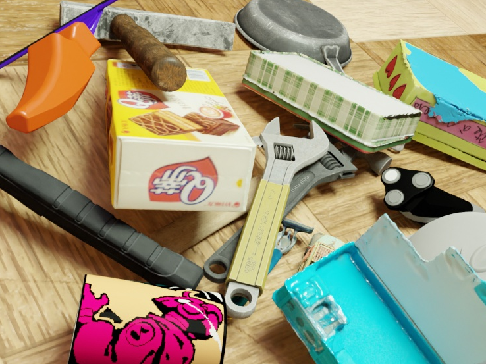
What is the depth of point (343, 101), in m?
0.712
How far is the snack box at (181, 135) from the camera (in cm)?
56.1
